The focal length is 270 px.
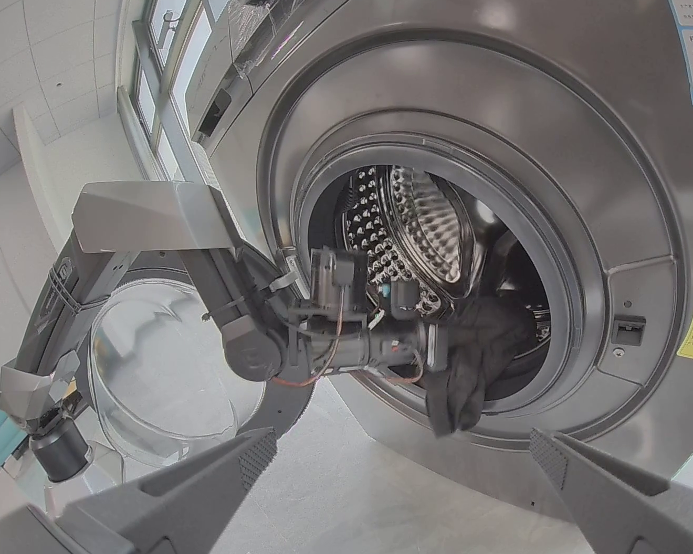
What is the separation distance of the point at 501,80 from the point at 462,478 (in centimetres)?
59.6

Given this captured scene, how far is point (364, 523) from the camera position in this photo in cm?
44.9

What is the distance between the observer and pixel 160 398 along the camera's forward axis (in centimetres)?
39.4

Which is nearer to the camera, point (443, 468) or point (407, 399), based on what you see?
point (407, 399)

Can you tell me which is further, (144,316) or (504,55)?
(144,316)

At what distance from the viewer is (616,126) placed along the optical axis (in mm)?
79

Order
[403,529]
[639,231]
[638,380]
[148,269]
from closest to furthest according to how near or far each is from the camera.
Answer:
[639,231] < [638,380] < [148,269] < [403,529]

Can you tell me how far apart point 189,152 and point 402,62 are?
2.674 metres

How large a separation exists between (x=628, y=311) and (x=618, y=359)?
0.143ft

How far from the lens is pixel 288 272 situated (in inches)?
15.73

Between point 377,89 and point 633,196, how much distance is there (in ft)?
0.558

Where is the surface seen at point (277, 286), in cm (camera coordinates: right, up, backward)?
(-9.8, -1.3, -38.7)

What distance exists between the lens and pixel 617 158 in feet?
0.283

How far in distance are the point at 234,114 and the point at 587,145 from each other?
13.08 inches

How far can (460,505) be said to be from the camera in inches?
15.62

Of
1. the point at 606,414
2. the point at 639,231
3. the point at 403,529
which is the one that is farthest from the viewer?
the point at 403,529

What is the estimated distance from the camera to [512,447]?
25.5cm

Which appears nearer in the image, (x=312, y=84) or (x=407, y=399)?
(x=312, y=84)

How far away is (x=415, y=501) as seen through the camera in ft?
1.467

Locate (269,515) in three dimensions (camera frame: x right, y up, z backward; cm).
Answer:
(-22.4, -59.5, -54.5)

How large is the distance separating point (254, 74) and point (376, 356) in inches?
11.64

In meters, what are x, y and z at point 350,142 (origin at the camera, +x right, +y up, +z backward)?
(0.001, 0.107, -0.208)

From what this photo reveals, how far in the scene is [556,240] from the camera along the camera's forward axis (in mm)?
133
